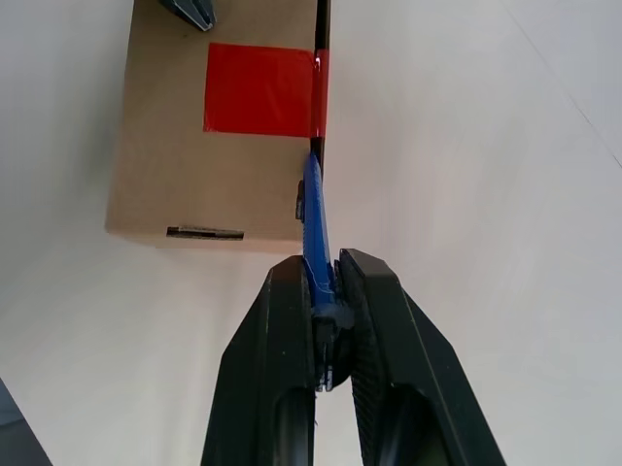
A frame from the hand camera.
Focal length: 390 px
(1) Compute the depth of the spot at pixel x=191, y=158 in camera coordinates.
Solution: It's roughly 13.3cm from the lens.
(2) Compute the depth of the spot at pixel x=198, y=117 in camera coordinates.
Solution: It's roughly 13.5cm from the lens.
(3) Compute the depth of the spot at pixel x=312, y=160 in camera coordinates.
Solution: It's roughly 13.1cm from the lens.
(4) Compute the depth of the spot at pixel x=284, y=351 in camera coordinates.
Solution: It's roughly 6.1cm from the lens.
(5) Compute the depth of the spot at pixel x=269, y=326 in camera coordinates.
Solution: It's roughly 6.5cm from the lens.
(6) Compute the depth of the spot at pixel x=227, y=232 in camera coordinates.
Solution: It's roughly 13.0cm from the lens.
